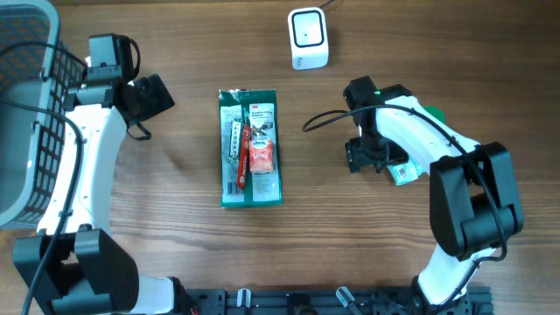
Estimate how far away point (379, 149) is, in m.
0.771
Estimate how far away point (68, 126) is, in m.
0.501
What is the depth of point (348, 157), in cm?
84.7
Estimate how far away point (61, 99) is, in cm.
54.2
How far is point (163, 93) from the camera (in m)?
0.740
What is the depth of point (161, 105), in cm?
72.1
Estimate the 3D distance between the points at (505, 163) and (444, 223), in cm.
10.1
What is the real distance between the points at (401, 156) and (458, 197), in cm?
33.7
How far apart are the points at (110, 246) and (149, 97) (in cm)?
35.5
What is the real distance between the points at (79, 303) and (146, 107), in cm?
37.3
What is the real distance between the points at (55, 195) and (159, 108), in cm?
30.7
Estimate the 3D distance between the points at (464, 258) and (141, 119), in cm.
56.2
